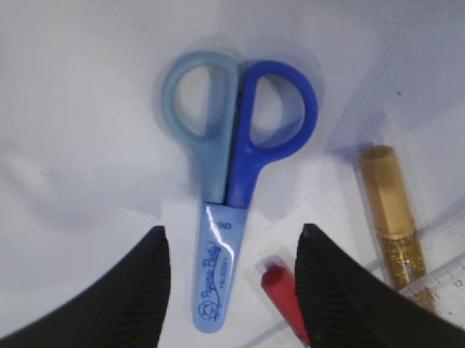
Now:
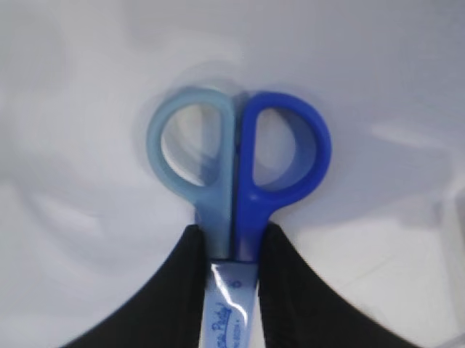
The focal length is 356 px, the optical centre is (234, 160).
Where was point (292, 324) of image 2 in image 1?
on the gripper
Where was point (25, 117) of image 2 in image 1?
out of view
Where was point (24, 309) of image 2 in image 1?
out of view
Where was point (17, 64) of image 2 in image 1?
out of view
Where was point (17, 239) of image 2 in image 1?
out of view
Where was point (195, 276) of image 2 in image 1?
on the gripper
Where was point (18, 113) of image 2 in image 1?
out of view
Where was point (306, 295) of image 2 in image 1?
on the gripper
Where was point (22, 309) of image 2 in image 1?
out of view
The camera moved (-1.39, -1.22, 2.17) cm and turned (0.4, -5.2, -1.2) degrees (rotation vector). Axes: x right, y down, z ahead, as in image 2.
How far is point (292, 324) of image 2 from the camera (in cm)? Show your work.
Match in image 1: it moves with the camera, so can't triangulate
Estimated depth ≈ 6.7 cm
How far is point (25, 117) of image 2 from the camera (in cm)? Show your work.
Match in image 1: out of view, so can't triangulate
Estimated depth ≈ 11.5 cm
